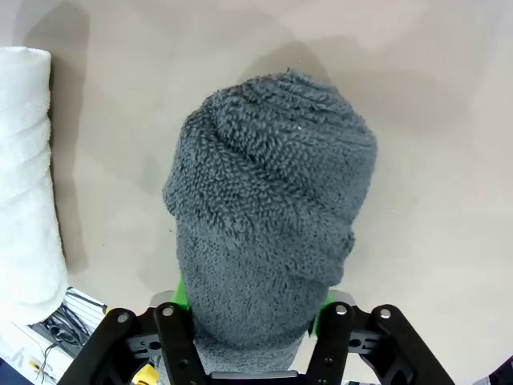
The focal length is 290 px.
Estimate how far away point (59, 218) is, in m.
0.193
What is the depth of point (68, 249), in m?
0.209
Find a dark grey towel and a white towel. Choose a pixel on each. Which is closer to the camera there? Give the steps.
Dark grey towel: at (272, 224), depth ≈ 8.3 cm
White towel: at (29, 168), depth ≈ 13.7 cm
Comparison: 8.3 < 13.7
Closer to the camera: dark grey towel
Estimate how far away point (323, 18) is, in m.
0.107
